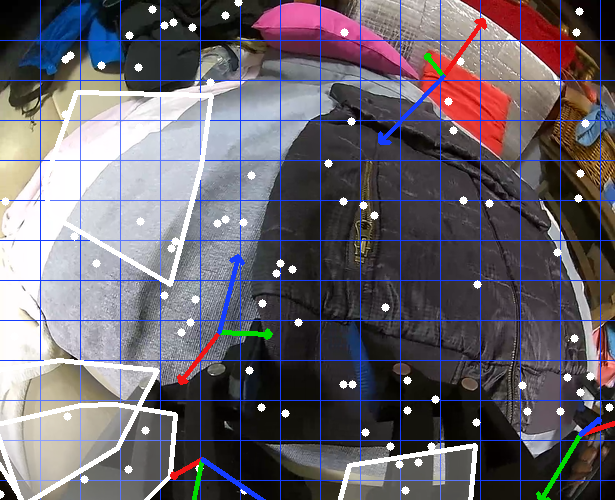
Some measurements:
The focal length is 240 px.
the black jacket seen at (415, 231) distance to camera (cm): 16.6
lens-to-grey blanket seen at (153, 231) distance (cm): 14.4
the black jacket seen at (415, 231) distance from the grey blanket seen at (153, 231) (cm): 19.5
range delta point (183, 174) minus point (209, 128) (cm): -5.6
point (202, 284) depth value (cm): 13.1
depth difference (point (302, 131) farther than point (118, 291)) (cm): 9.2
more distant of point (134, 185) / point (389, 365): point (134, 185)
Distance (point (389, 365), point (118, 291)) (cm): 15.9
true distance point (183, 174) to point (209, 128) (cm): 10.2
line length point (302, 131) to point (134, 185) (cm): 17.1
